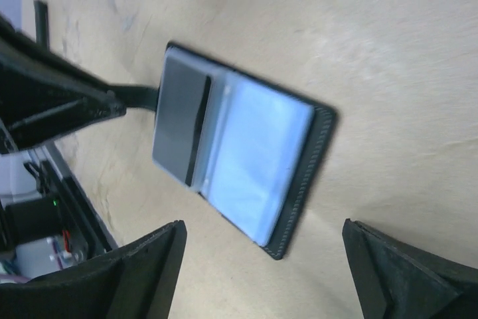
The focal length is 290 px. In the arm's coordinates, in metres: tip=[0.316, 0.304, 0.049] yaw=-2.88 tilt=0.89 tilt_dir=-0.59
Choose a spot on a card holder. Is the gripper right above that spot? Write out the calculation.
Card holder: at (243, 133)
Going straight down, the gripper lands at: (302, 217)
Gap right in the picture ~ -0.038 m
Gap up in the picture ~ 0.051 m
Picture right, in the arm's axes = (cos(yaw), sin(yaw)) = (cos(-2.88), sin(-2.88)) = (-0.966, -0.259)
Picture up, in the arm's axes = (-sin(yaw), cos(yaw)) = (0.259, -0.966)
Move = gap right * picture right + gap up * picture up = -0.038 * (-0.966, -0.259) + 0.051 * (0.259, -0.966) = (0.050, -0.039) m
Target = tip + move = (0.316, 0.304) + (0.050, -0.039) = (0.366, 0.265) m
Length of the move = sqrt(0.050**2 + (-0.039)**2) = 0.063 m
Lined up (within 0.02 m)? 0.063 >= 0.02, so no
